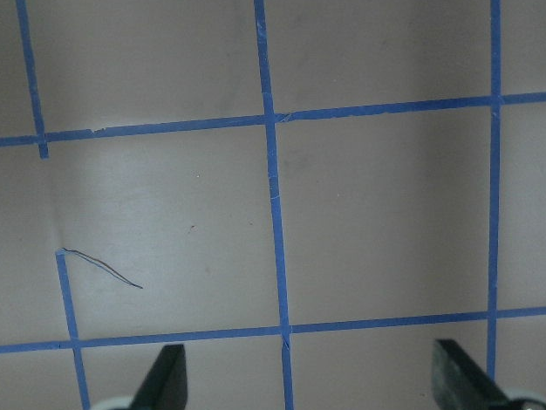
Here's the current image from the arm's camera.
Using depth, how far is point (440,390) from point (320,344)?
About 13.7 inches
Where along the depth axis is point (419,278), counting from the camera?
About 17.9 inches
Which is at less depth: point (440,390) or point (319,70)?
Point (440,390)
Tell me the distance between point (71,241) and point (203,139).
About 7.4 inches
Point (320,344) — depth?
About 18.5 inches
